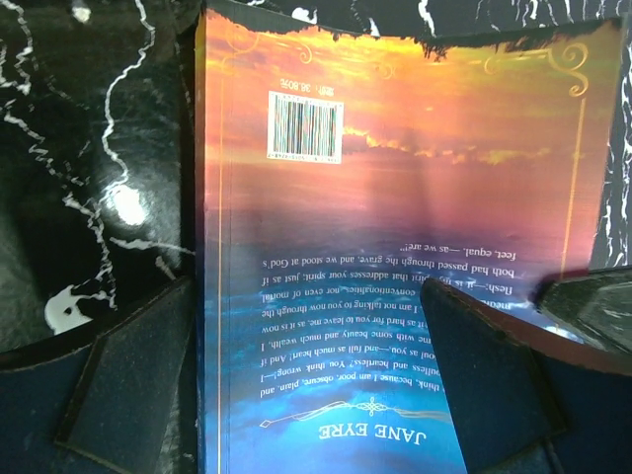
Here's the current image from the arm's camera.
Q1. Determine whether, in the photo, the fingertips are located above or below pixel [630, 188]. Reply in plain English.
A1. In the photo, the fingertips are below pixel [630, 188].

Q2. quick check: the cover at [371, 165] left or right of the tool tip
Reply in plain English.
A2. Right.

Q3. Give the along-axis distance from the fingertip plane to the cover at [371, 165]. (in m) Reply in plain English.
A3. 0.043 metres more.

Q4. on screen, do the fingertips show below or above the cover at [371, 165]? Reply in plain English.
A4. The fingertips appear below the cover at [371, 165] in the photo.

